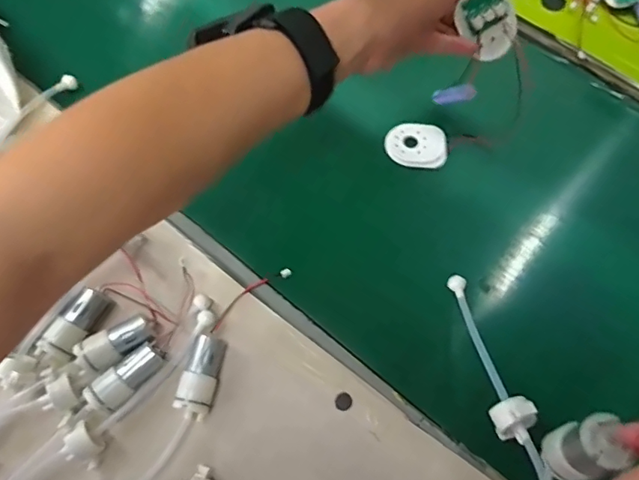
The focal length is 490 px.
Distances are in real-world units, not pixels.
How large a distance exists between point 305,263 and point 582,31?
394mm

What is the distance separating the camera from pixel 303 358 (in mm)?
393

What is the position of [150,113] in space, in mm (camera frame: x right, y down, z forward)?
(-79, -59, 234)

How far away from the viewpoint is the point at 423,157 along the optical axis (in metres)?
0.48

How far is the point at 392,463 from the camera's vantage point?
0.36 meters

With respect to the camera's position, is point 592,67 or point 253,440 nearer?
point 253,440

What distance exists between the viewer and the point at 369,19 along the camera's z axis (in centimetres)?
33.1

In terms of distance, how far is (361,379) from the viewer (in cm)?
38.7

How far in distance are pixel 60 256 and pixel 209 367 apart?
0.576ft

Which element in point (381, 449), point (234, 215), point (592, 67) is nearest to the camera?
point (381, 449)

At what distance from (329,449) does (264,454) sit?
5.0cm

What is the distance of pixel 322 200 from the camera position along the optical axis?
0.52 meters

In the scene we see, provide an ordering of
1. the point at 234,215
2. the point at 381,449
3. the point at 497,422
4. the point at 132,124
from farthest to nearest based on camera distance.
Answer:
1. the point at 234,215
2. the point at 381,449
3. the point at 497,422
4. the point at 132,124

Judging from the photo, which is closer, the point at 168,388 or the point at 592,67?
the point at 168,388

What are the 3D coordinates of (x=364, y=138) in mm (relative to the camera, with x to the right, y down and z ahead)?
(46, -104, 509)

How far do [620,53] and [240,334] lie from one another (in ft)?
1.66

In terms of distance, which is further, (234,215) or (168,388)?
(234,215)

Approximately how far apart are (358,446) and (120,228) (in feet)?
0.78

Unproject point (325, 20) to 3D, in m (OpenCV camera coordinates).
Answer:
(0.004, -0.140, 0.322)

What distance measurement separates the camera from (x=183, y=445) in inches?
14.59

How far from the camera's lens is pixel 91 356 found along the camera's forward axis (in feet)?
1.24

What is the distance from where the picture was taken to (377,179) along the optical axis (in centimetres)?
52.2

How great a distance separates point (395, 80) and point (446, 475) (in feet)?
1.19
